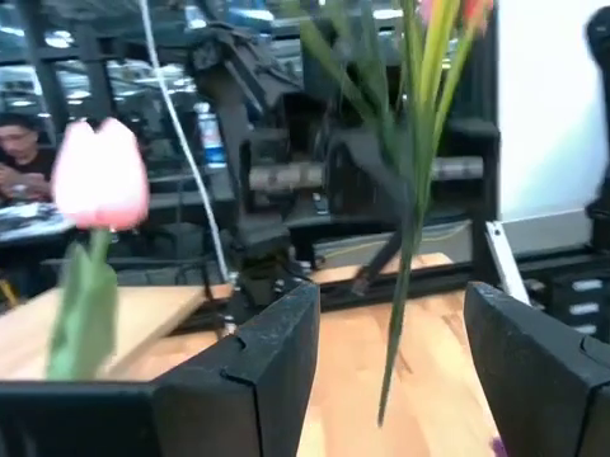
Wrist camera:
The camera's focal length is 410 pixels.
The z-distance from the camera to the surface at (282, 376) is 7 cm.
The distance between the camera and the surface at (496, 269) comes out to 61 cm.
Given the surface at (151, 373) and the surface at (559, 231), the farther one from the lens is the surface at (559, 231).
